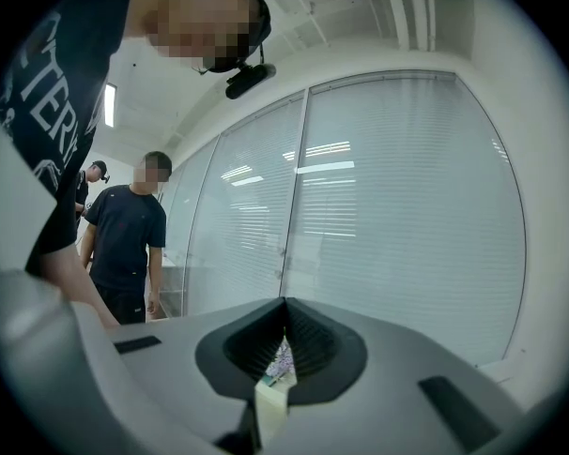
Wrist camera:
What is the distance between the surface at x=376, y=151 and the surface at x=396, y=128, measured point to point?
It's about 0.179 m.
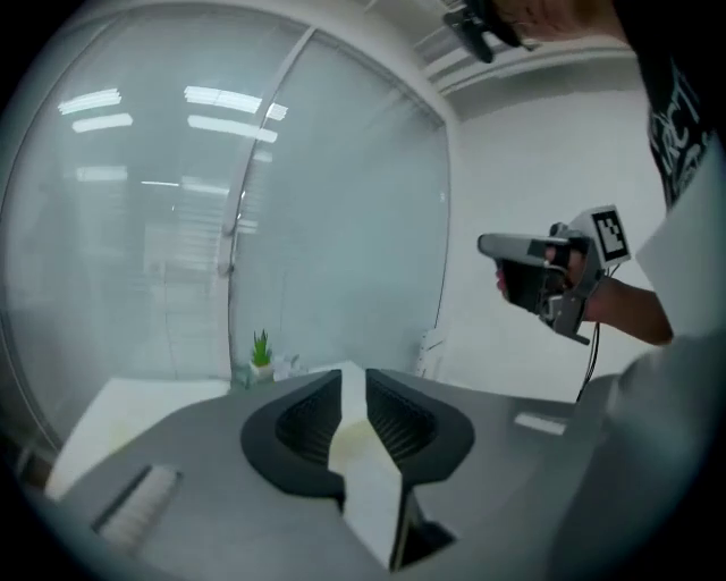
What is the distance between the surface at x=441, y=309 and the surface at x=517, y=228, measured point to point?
It's about 0.732 m.
